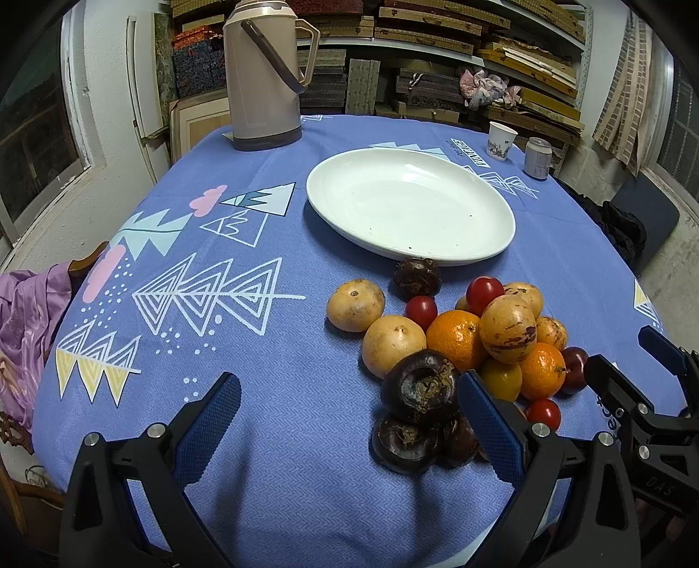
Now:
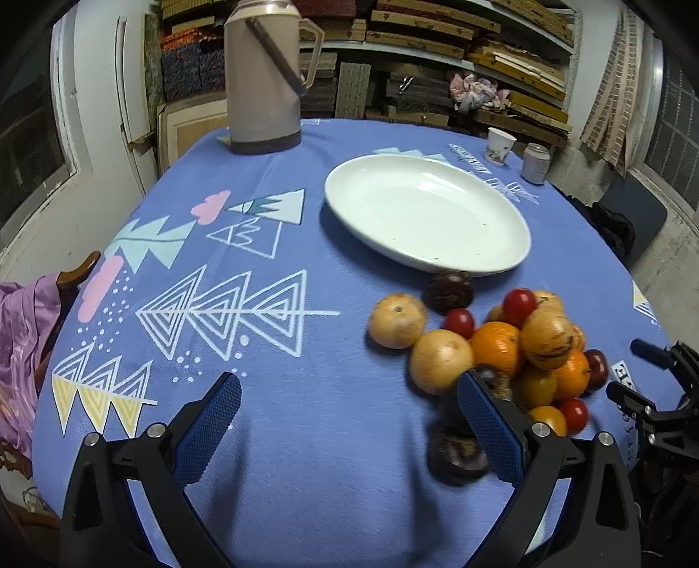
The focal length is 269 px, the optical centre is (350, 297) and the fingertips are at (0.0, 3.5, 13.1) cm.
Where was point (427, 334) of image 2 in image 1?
[380, 319]
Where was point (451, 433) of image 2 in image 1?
[393, 418]
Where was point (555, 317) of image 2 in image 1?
[513, 305]
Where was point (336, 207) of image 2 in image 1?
[314, 199]
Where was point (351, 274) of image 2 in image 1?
[323, 262]
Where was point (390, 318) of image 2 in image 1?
[343, 301]
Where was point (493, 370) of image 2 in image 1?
[437, 356]
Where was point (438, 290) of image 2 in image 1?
[402, 278]
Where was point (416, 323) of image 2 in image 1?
[369, 307]
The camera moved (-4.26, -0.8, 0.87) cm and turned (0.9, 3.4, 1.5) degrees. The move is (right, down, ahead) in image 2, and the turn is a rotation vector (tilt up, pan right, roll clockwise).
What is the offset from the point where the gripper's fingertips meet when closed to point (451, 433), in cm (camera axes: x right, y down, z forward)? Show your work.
In image 1: (393, 418)
Lens distortion: too large to triangulate
Estimated depth ≈ 13.8 cm
Right of the camera ≈ 6.0 cm
Down from the camera ≈ 8.1 cm
Offset = (right, down, depth) − fingertips = (6.0, 8.1, 13.8) − (0.0, 3.5, 13.1) = (6.0, 4.6, 0.7) cm
Would closing now pinch that exact spot? no
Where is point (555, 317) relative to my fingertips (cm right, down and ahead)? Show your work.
In image 1: (513, 305)
Lens distortion: too large to triangulate
Estimated depth ≈ 13.8 cm
Right of the camera ≈ 13.3 cm
Down from the camera ≈ 1.3 cm
Offset = (right, down, depth) − fingertips = (13.3, 1.3, 13.8) − (0.0, 3.5, 13.1) = (13.3, -2.2, 0.7) cm
Would closing now pinch that exact spot? no
